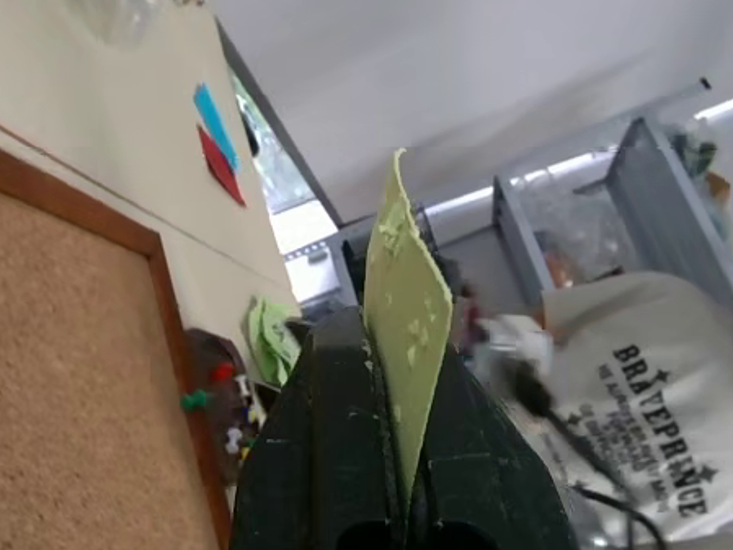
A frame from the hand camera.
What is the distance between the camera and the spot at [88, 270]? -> Roughly 26.4cm
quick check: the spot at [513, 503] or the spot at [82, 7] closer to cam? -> The spot at [513, 503]
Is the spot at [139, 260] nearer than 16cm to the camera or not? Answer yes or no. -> No
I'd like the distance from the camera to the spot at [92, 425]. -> Roughly 22.7cm
